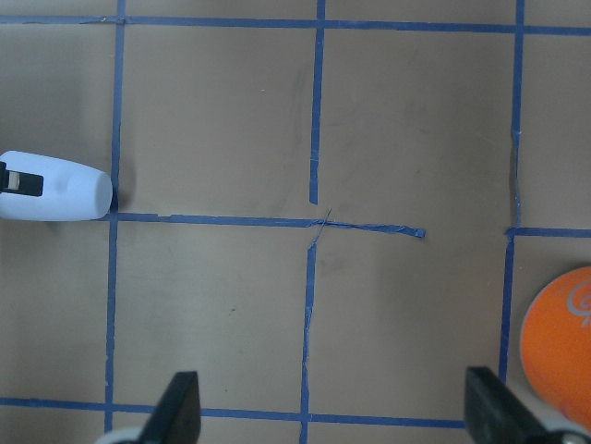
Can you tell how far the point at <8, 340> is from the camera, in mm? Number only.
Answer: 539
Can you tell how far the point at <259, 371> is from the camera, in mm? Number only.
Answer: 531
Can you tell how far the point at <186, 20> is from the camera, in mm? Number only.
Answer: 519
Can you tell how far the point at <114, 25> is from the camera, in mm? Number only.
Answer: 522
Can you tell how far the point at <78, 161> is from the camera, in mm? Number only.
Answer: 529
